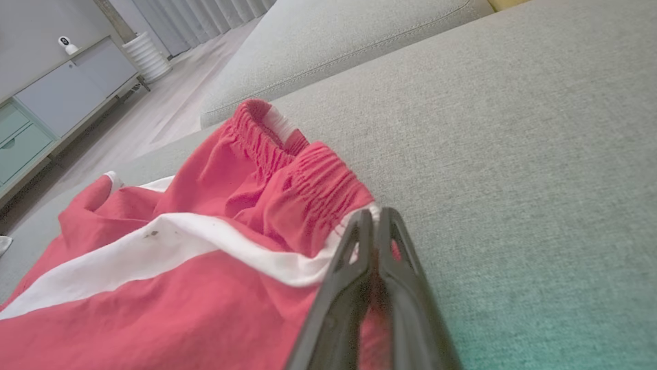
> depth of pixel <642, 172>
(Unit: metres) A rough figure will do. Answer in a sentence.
The distance between the lens and pixel <642, 172> is 0.12 metres.
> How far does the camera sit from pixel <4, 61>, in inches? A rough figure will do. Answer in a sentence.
From the viewpoint of this photo, pixel <4, 61> is 96 inches away.
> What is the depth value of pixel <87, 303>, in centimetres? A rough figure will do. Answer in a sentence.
Pixel <87, 303> appears at a camera distance of 17 centimetres.
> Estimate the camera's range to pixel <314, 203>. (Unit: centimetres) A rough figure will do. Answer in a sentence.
The depth of pixel <314, 203> is 13 centimetres.
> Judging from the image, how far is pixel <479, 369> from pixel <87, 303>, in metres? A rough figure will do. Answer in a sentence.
The real-world distance between pixel <479, 369> and pixel <87, 303> is approximately 0.18 metres.
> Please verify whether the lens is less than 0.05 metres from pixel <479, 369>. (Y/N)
N.
